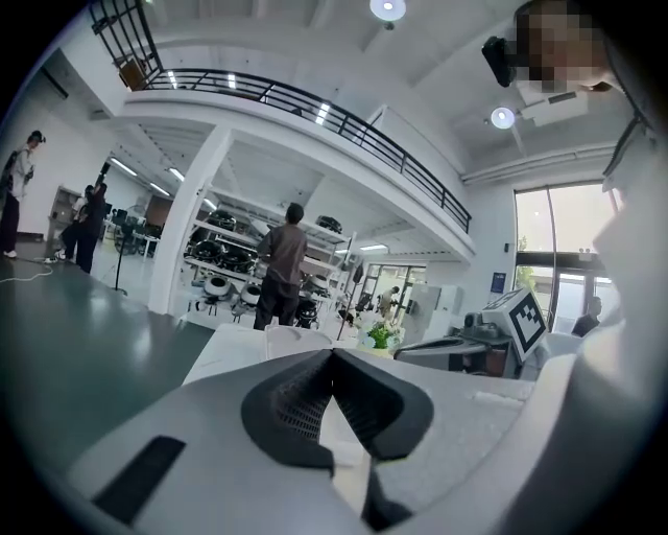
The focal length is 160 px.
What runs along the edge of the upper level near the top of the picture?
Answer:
It is a black metal railing.
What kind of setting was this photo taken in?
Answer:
A large indoor workspace or lab
Is the spot at (295, 339) nearer than 0.2 m to the camera or not? (Y/N)
Answer:
N
Along the viewing direction, how far away is the surface at (333, 121)?
Answer:
1.98 m
How far is the surface at (386, 161) from me, looking through this camera?
Answer:
2.39 m
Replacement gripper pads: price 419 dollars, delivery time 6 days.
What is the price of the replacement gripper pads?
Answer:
The replacement gripper pads cost 419 dollars.
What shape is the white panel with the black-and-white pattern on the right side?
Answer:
Roughly square
distance camera the surface at (373, 274)
Answer:
6.27 m
